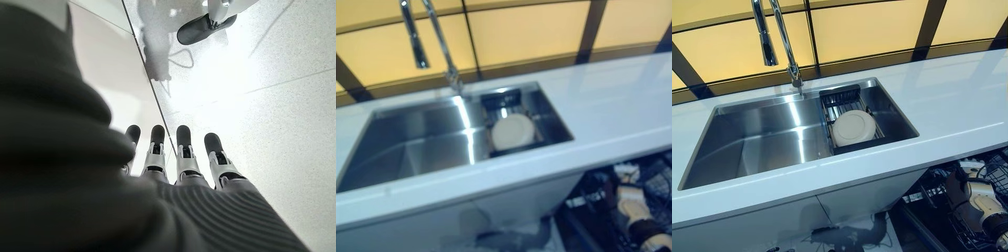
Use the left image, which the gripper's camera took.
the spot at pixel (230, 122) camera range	579 mm
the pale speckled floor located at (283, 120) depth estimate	538 mm
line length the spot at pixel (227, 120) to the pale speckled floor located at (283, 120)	183 mm
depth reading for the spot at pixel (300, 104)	512 mm
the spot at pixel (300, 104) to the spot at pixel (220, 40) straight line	338 mm
